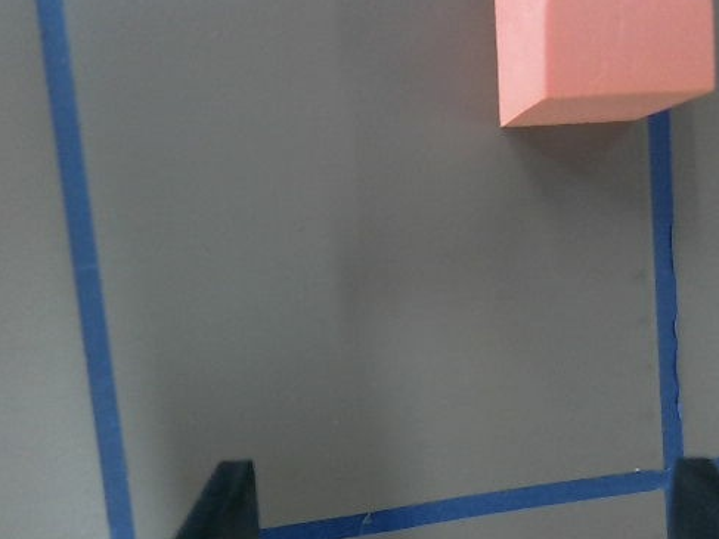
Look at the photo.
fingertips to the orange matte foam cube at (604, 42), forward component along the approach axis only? Roughly 0.100 metres.
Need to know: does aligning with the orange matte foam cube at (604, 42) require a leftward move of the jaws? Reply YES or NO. NO.
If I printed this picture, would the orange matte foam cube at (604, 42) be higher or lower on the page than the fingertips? Higher.
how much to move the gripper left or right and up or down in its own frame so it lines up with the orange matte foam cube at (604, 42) Right 0.051 metres / up 0.112 metres.
